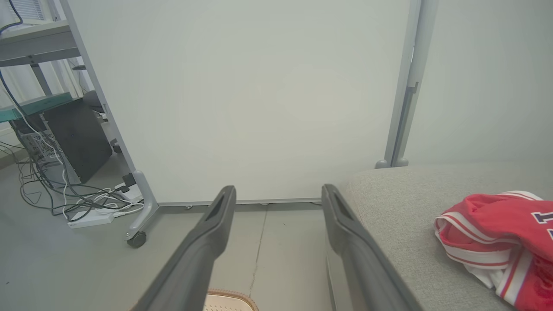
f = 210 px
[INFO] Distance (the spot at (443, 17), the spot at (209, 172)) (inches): 35
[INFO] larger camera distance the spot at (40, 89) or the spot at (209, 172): spot at (40, 89)
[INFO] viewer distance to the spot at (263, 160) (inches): 32
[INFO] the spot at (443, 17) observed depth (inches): 22
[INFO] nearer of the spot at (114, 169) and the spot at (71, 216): spot at (71, 216)
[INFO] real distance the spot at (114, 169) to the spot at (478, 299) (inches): 74
